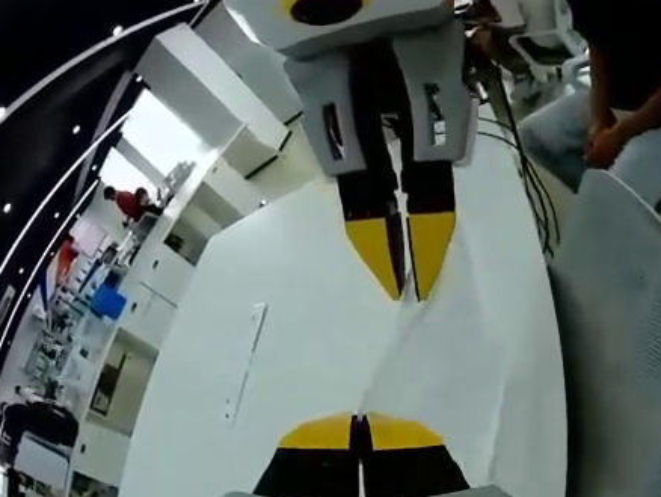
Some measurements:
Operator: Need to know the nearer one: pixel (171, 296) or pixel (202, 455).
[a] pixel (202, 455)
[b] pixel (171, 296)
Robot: [a] pixel (202, 455)
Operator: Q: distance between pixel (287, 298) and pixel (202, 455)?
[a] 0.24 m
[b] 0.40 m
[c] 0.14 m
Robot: [b] 0.40 m
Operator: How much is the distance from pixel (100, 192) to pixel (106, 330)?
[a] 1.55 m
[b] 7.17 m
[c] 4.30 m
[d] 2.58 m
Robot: [c] 4.30 m
